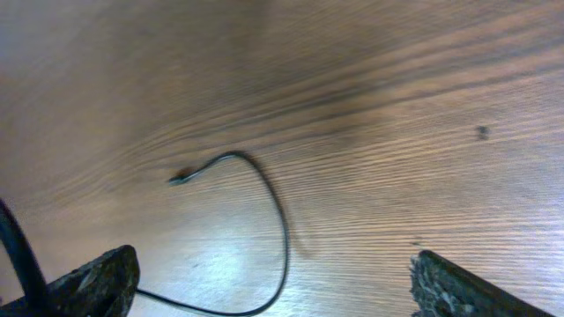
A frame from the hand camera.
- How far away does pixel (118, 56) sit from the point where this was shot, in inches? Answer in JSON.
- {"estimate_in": 11.0}
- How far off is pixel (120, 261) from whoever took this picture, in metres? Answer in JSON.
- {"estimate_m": 0.084}
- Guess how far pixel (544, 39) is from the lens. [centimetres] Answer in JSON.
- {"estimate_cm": 12.3}
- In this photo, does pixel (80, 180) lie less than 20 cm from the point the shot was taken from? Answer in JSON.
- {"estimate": false}
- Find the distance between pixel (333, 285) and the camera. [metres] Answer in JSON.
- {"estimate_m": 0.202}
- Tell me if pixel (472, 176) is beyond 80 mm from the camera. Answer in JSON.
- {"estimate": true}
